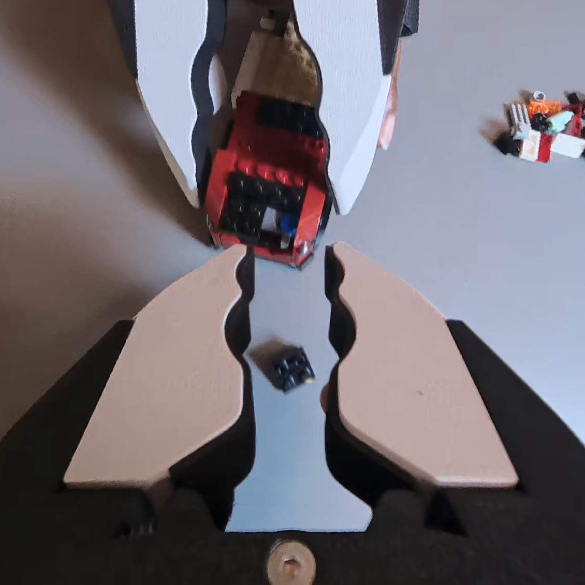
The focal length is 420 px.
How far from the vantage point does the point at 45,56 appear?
8.63 inches

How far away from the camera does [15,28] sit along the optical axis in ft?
0.73

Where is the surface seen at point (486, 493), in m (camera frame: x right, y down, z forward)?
(0.029, 0.029, 0.063)

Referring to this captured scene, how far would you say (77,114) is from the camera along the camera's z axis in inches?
8.38

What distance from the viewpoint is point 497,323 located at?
0.657ft

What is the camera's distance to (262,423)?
185 millimetres

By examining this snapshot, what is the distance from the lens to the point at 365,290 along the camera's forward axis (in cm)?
10.4

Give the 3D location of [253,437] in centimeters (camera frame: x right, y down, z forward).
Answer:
(-0.7, 2.6, 7.7)

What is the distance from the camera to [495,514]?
0.06 metres

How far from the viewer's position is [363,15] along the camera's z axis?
13.0 cm

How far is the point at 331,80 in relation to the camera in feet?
0.46

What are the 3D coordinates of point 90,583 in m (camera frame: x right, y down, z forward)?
(-0.023, 0.033, 0.050)

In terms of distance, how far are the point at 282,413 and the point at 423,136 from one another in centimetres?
15.9
